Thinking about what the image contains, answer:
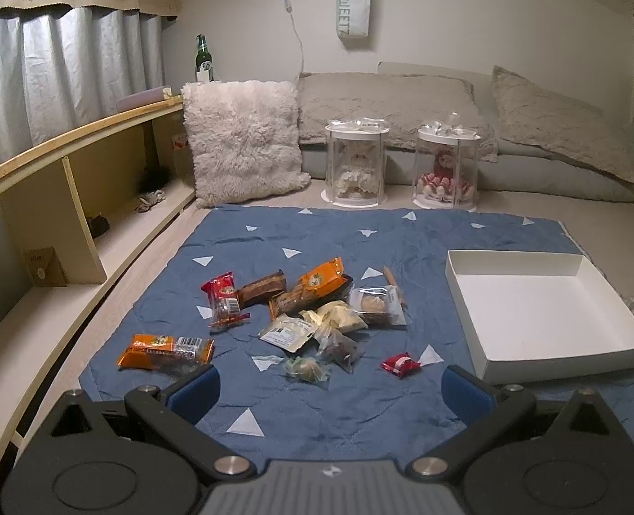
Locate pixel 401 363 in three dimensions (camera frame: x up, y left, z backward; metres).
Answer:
(-0.135, -0.109, -0.405)

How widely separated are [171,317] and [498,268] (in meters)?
0.591

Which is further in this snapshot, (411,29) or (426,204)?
(411,29)

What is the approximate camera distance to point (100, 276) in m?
0.537

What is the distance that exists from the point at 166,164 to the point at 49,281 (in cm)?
69.3

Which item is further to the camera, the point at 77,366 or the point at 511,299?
the point at 511,299

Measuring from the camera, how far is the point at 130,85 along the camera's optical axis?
0.963 m

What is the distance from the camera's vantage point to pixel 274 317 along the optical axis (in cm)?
49.8

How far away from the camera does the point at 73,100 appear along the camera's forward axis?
2.273ft

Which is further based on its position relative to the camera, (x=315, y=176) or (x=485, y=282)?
(x=315, y=176)

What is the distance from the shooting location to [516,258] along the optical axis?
56.7 cm

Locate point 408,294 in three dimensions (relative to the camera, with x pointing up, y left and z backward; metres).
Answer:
(-0.062, -0.156, -0.557)

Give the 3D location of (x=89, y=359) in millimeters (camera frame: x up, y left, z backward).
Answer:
(-148, 357, -417)

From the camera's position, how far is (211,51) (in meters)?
1.213

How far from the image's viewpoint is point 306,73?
1.255m

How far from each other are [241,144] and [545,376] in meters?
0.861

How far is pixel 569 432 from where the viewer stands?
56 mm

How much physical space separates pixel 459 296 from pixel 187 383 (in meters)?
0.473

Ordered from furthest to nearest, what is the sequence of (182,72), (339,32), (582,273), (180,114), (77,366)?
(182,72) > (339,32) > (180,114) > (582,273) > (77,366)

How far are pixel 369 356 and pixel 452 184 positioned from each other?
0.630 m

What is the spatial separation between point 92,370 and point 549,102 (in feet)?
5.353

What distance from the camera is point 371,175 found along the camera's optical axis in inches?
36.37

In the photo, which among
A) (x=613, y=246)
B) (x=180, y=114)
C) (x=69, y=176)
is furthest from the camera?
(x=180, y=114)
